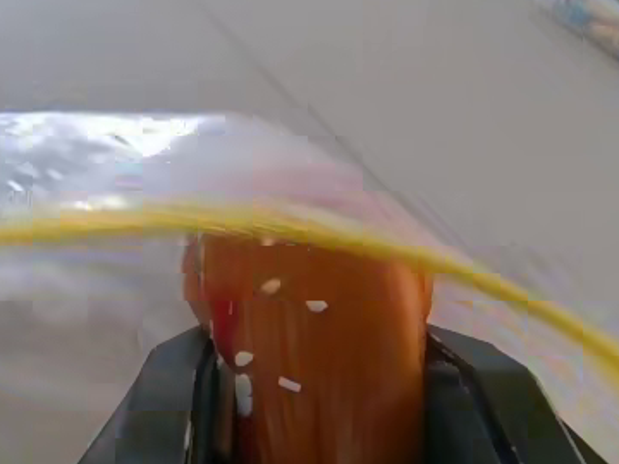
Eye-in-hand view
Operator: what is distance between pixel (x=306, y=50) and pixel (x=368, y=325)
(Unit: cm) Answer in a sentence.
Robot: The direct distance between pixel (x=306, y=50) and pixel (x=368, y=325) works out to 29.0 centimetres.
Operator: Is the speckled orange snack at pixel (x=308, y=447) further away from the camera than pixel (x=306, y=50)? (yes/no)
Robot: no
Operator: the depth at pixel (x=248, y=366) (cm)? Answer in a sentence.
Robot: Pixel (x=248, y=366) has a depth from the camera of 7.5 centimetres.
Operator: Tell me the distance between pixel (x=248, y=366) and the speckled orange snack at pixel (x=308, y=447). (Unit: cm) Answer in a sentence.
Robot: The estimated distance from the speckled orange snack at pixel (x=308, y=447) to pixel (x=248, y=366) is 1.1 centimetres.
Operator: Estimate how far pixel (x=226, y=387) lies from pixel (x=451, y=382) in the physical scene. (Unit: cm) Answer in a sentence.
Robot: The 3D distance between pixel (x=451, y=382) and pixel (x=226, y=387) comes to 2.5 centimetres.
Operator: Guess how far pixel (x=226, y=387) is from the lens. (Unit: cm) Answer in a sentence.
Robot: Measured from the camera, pixel (x=226, y=387) is 7.6 centimetres away.
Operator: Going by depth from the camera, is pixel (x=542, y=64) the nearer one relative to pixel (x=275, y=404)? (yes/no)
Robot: no
